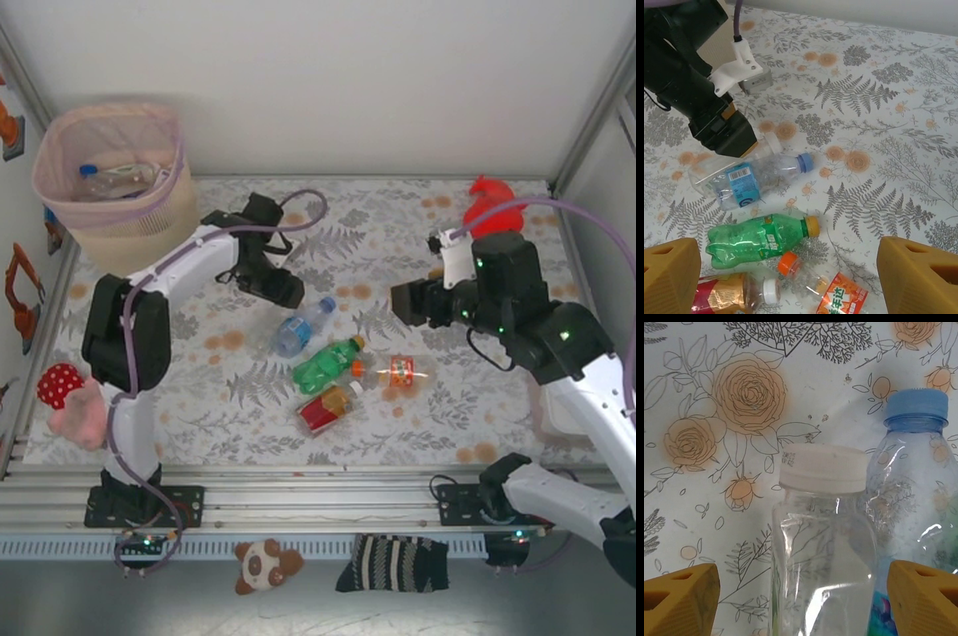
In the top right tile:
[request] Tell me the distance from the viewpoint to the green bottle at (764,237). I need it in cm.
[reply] Somewhere near 35.2 centimeters.
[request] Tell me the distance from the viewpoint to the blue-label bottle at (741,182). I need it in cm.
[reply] Somewhere near 38.2 centimeters.
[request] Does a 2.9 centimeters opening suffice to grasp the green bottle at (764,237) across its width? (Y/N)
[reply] N
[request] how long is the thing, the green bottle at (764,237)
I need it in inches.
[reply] Around 6.2 inches long.
